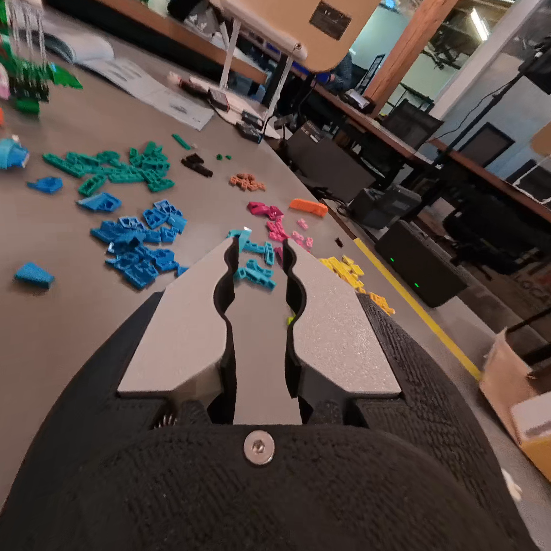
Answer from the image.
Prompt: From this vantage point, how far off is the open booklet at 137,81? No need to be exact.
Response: 42 cm.

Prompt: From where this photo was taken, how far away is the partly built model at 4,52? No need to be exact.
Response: 20 cm.

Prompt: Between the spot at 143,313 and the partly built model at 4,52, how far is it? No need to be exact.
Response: 29 cm.

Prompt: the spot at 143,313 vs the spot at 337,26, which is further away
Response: The spot at 337,26.

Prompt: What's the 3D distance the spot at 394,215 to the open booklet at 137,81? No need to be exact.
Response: 50 cm.

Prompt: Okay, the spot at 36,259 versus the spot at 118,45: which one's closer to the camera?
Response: The spot at 36,259.

